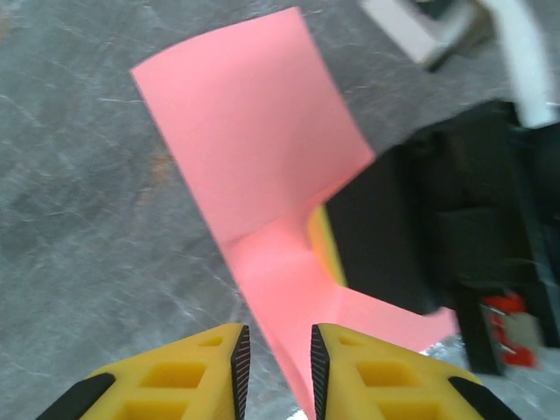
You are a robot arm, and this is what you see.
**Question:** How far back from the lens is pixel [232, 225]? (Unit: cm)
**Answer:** 17

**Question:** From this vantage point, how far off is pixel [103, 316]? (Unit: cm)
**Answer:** 16

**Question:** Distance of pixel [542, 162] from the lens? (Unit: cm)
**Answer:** 8

